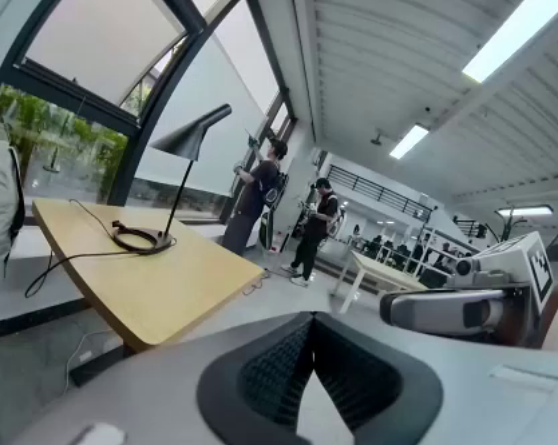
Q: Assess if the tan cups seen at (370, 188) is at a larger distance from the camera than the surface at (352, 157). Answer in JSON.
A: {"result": null}
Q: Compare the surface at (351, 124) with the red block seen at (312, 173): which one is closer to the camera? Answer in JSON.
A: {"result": null}
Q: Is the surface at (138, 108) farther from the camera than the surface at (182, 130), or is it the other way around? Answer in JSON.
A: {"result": "surface at (138, 108)"}
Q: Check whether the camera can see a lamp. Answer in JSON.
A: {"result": true}
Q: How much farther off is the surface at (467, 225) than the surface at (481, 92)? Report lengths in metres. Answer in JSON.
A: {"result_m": 2.42}
